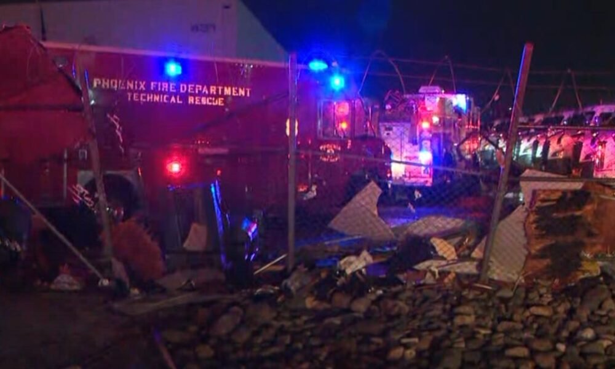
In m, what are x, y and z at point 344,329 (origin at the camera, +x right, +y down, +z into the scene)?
(0.31, 1.25, 6.49)

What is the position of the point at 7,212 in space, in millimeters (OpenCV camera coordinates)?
(-3536, 330, 8898)

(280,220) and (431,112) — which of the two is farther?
(431,112)

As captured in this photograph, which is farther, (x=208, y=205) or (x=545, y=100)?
(x=545, y=100)

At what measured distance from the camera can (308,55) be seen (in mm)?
12281

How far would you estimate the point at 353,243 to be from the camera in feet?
29.6

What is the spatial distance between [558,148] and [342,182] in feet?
20.9

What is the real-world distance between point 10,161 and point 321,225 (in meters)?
4.38

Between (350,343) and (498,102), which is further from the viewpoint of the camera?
(498,102)

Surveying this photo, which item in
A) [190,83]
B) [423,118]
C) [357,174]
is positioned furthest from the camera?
[423,118]

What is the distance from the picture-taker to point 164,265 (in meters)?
8.05

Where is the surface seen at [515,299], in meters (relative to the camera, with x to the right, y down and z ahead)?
(2.01, 1.11, 7.30)

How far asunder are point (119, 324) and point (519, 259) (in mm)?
4182

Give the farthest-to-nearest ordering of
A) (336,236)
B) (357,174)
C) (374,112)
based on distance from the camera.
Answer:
(374,112) → (357,174) → (336,236)

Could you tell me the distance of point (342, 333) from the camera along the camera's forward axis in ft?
20.9

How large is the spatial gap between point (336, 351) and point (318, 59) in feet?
22.9

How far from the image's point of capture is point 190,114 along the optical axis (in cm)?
1241

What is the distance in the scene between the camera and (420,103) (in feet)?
80.4

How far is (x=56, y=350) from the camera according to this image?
595 cm

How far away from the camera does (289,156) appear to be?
7641mm

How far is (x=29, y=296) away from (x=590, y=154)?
40.4 ft

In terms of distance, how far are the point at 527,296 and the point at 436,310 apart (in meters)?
1.08

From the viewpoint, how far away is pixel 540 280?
7.97 meters
